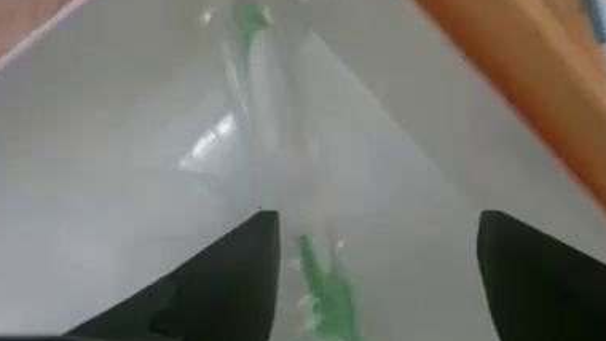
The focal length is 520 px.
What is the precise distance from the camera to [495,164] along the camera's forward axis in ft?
0.503

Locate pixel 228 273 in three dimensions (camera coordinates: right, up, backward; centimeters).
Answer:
(-1.0, -1.5, -7.6)

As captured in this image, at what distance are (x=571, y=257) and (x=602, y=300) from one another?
0.051 ft

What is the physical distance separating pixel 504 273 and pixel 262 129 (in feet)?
0.273

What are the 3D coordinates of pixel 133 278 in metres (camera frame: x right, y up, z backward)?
(-0.047, -0.030, -0.149)

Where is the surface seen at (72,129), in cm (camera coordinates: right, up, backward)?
(-6.4, 1.2, -15.0)

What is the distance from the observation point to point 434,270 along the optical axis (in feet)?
0.500

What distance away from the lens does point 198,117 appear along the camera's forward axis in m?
0.151

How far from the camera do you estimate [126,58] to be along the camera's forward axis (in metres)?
0.151

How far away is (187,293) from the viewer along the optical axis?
0.229ft

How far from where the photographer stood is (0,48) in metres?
0.150

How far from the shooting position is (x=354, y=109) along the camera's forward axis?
0.153 m

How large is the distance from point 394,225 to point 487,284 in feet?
0.172

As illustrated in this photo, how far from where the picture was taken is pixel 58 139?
149 millimetres

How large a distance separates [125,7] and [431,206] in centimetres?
10.8

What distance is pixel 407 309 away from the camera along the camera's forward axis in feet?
0.498
